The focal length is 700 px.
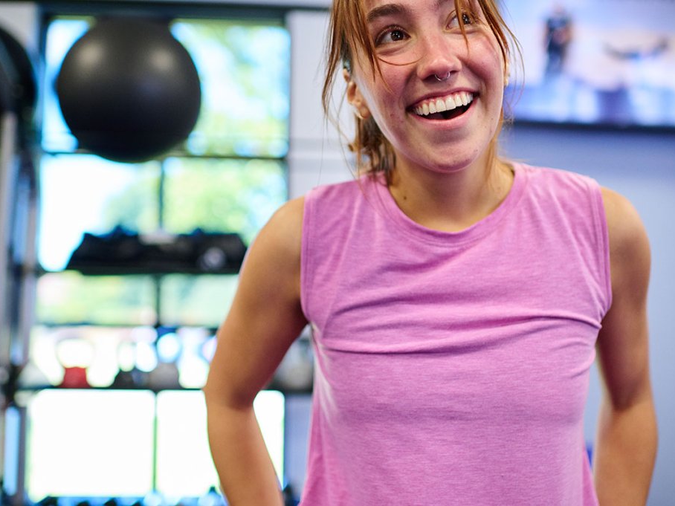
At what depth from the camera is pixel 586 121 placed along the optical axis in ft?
11.6

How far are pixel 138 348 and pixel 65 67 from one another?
1.77 m

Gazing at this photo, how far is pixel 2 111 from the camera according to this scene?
285 centimetres

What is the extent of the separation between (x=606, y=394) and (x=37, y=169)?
319cm

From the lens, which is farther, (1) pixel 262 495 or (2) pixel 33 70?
(2) pixel 33 70

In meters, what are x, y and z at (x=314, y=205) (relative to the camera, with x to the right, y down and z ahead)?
(-0.03, -0.06, 0.93)

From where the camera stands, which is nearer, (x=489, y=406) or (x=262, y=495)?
(x=489, y=406)

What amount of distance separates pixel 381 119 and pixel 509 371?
35 centimetres

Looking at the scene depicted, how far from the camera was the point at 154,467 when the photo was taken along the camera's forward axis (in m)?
3.77

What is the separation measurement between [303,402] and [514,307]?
296 centimetres

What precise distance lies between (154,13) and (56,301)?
67.9 inches

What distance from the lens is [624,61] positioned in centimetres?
351

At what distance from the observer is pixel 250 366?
3.16ft

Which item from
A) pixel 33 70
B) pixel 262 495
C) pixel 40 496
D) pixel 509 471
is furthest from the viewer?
pixel 40 496

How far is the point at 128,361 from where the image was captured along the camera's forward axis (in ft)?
11.5

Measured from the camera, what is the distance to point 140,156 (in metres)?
2.30

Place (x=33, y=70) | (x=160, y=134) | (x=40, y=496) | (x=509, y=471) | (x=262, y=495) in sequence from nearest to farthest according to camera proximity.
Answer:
(x=509, y=471)
(x=262, y=495)
(x=160, y=134)
(x=33, y=70)
(x=40, y=496)

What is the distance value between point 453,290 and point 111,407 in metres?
3.42

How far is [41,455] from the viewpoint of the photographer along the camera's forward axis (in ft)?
12.8

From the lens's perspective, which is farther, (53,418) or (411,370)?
(53,418)

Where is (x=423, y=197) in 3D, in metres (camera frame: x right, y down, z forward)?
(0.12, -0.08, 0.94)

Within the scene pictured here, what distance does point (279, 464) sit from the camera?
376cm

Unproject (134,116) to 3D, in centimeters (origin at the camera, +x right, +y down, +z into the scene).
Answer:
(-61, -41, 210)
